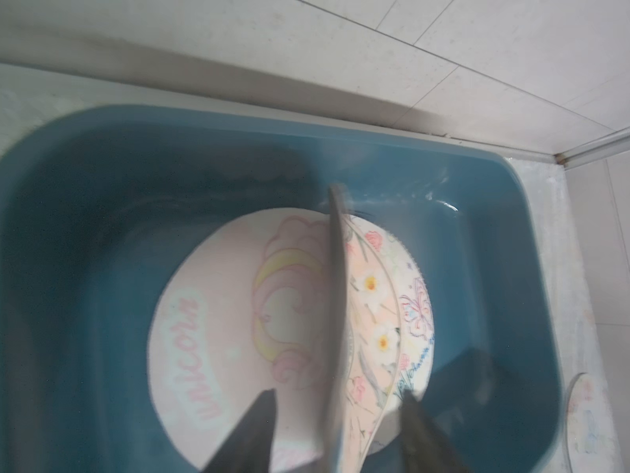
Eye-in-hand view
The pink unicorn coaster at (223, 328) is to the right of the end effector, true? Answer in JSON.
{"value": false}
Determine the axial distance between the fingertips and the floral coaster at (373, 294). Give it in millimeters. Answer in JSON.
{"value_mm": 110}
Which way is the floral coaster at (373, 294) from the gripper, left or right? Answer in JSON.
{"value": "right"}
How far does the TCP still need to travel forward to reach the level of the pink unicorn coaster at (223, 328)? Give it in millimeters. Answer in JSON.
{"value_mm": 57}
